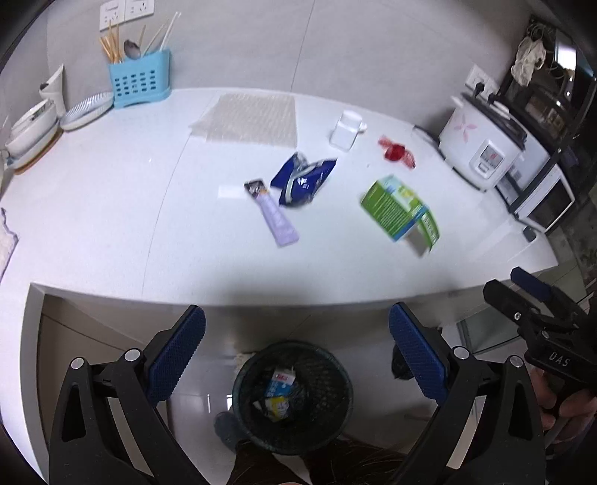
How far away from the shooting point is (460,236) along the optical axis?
0.347 m

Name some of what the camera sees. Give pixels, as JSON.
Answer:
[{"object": "black bag", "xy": [401, 367]}]

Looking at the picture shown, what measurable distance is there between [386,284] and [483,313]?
1.548 meters

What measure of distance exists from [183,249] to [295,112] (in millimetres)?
394

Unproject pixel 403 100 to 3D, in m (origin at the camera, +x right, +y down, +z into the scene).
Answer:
(0.320, -0.435, 0.532)

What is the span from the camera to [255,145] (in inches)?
13.70

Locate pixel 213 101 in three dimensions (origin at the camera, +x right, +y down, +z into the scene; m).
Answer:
(-0.187, -0.327, 0.423)

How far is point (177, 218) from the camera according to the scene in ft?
0.799

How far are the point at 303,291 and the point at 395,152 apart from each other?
355 mm

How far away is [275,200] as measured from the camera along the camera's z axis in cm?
29.0

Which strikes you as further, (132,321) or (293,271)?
(132,321)

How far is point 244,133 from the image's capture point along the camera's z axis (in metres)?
0.363

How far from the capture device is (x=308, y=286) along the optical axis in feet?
0.769

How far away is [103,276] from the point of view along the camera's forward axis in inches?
7.23

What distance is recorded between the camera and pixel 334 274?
0.816 ft

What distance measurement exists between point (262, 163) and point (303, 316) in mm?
223

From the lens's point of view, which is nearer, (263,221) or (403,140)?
(263,221)

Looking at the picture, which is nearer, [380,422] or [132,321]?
[132,321]
